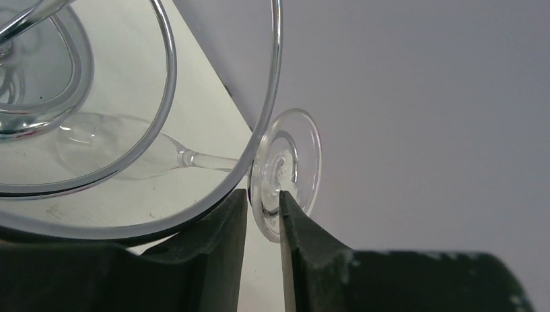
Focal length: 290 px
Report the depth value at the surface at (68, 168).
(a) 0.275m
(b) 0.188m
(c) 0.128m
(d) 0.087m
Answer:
a
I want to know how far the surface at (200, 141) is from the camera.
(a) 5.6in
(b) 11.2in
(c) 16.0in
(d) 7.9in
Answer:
c
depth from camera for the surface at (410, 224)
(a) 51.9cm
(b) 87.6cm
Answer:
a
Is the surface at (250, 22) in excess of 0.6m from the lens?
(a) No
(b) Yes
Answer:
a
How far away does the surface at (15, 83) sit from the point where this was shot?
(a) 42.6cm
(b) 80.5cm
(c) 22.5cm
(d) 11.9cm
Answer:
c
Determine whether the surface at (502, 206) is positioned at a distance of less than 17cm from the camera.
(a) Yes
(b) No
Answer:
b
